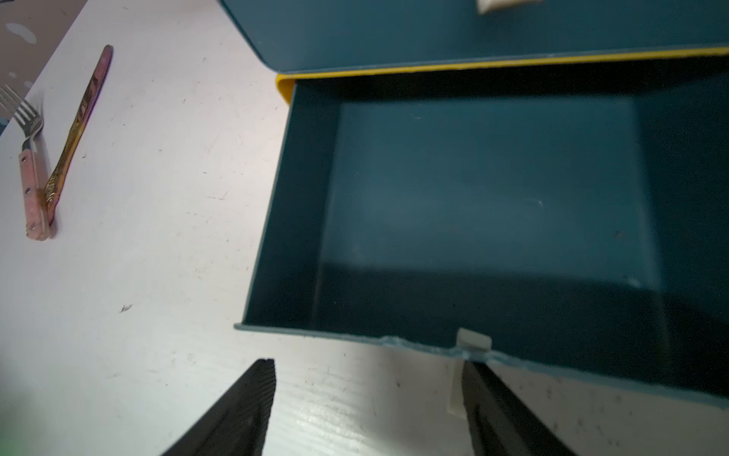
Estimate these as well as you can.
How far is it from the fingertips to the bottom drawer at pixel (284, 220)? In cm, please. Answer: 7.5 centimeters.
The gold-handled utensil at pixel (79, 118): lateral and vertical shift needed to align the TCP? In cm, please. Answer: That's 32.0 centimeters to the left and 6.1 centimeters up.
Camera-to-gold-handled utensil at pixel (79, 118) range? In cm, please. Answer: About 28.4 centimeters from the camera.
